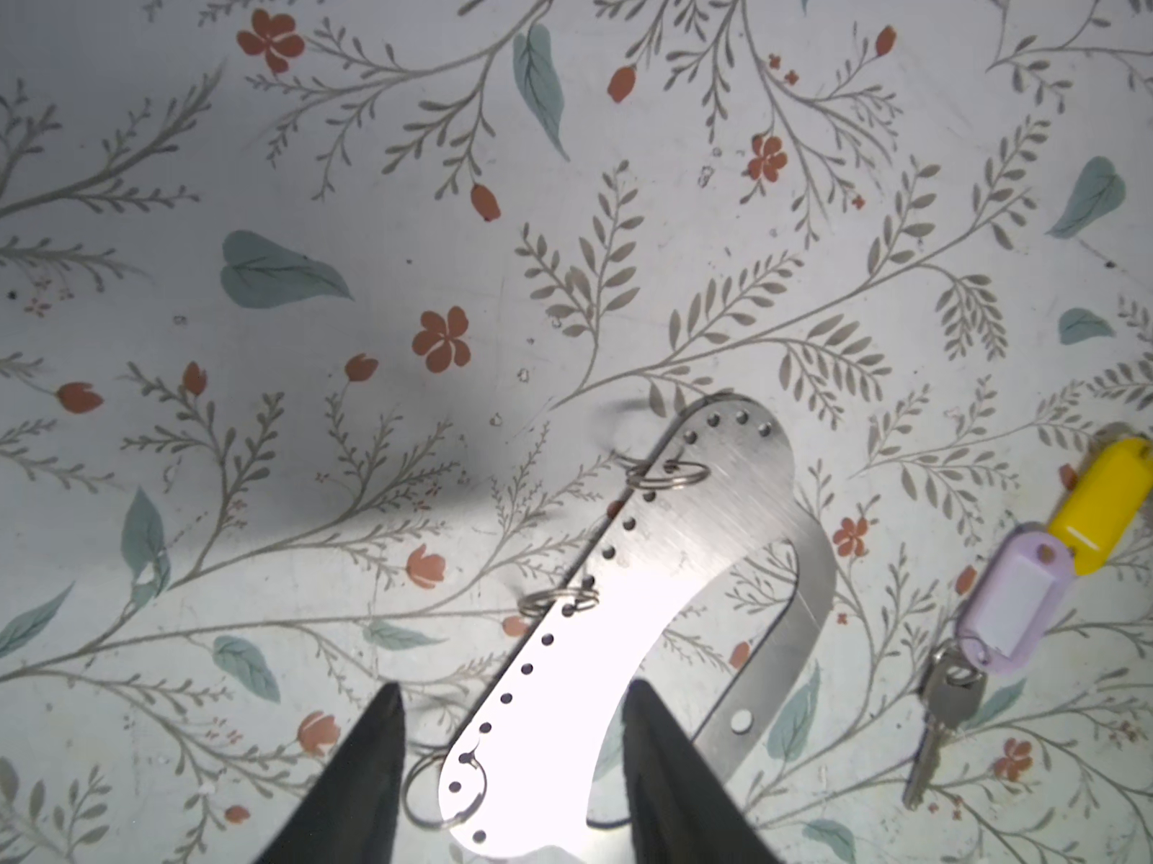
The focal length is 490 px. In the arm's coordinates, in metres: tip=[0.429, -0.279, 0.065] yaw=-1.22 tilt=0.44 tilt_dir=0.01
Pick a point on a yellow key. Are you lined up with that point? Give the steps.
Yellow key: at (1076, 526)
Going straight down, the gripper lands at: (486, 605)
Offset right in the picture: about 0.202 m
Offset up in the picture: about 0.016 m
Picture right, in the arm's axes = (cos(yaw), sin(yaw)) = (cos(-1.22), sin(-1.22)) = (0.344, -0.939)
Picture up, in the arm's axes = (-sin(yaw), cos(yaw)) = (0.939, 0.344)
Move = offset right * picture right + offset up * picture up = 0.202 * (0.344, -0.939) + 0.016 * (0.939, 0.344) = (0.085, -0.184) m
Goal = tip + move = (0.429, -0.279) + (0.085, -0.184) = (0.514, -0.463) m
Length of the move = sqrt(0.085^2 + (-0.184)^2) = 0.203 m
Lined up (within 0.02 m)? 0.203 >= 0.02, so no
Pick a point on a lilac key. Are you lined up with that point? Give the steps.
Lilac key: at (1018, 595)
Going straight down, the gripper lands at: (486, 605)
Offset right in the picture: about 0.179 m
Offset up in the picture: about -0.006 m (measured in the arm's xy plane; from this camera angle, the point appears above the landing spot)
Picture right, in the arm's axes = (cos(yaw), sin(yaw)) = (cos(-1.22), sin(-1.22)) = (0.344, -0.939)
Picture up, in the arm's axes = (-sin(yaw), cos(yaw)) = (0.939, 0.344)
Move = offset right * picture right + offset up * picture up = 0.179 * (0.344, -0.939) + (-0.006) * (0.939, 0.344) = (0.056, -0.170) m
Goal = tip + move = (0.429, -0.279) + (0.056, -0.170) = (0.485, -0.449) m
Length of the move = sqrt(0.056^2 + (-0.170)^2) = 0.179 m
Lined up (within 0.02 m)? 0.179 >= 0.02, so no
